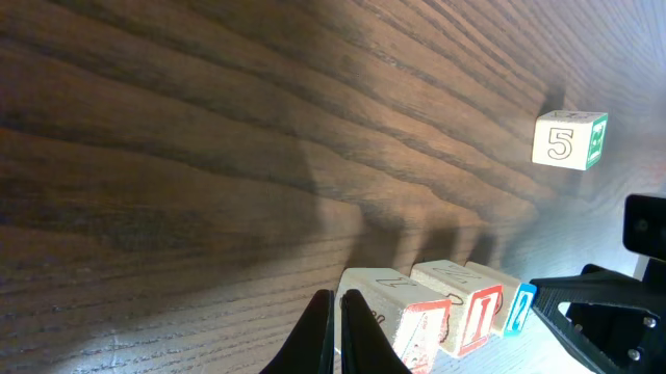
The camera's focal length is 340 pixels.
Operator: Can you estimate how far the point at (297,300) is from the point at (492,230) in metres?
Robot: 0.143
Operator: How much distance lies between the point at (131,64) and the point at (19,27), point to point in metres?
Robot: 0.017
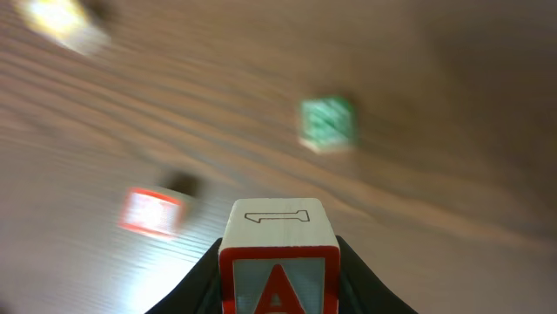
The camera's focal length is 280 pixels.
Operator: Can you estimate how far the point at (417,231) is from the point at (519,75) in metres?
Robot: 0.145
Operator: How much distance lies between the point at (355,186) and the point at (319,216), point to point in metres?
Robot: 0.141
